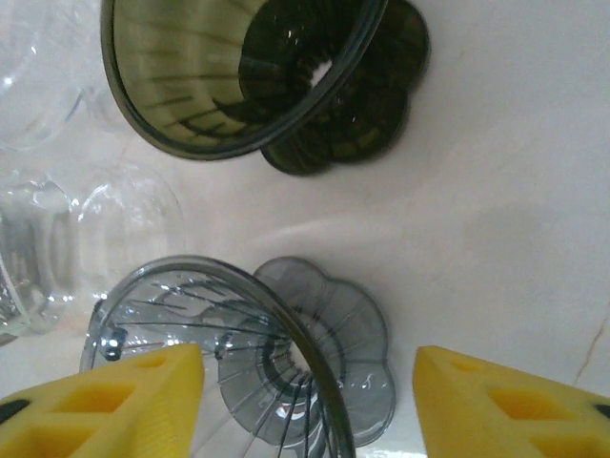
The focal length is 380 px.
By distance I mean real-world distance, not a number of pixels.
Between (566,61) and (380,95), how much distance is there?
69 mm

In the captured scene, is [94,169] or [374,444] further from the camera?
[94,169]

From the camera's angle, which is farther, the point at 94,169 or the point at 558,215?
the point at 94,169

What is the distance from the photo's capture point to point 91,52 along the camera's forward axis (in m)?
0.264

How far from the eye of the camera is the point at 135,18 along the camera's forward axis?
0.435ft

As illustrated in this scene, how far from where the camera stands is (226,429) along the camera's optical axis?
0.208 meters

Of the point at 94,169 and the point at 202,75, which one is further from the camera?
the point at 94,169

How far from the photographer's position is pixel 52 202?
284mm

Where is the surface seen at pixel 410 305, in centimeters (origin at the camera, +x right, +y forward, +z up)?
(4.7, 16.4, -3.4)

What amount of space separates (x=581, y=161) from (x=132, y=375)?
159 mm

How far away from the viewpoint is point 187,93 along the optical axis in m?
0.140

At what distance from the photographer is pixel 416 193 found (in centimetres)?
16.3

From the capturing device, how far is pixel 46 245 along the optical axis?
28.7 cm

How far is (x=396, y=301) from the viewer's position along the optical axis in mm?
167

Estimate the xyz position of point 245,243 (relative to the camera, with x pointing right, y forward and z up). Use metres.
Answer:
(-0.031, 0.204, -0.008)

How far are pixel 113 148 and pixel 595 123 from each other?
262 millimetres

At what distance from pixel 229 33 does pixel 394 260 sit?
0.120 m

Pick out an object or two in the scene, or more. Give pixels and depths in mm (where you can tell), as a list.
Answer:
- olive dripper (219, 67): 154 mm
- grey dripper (238, 353)
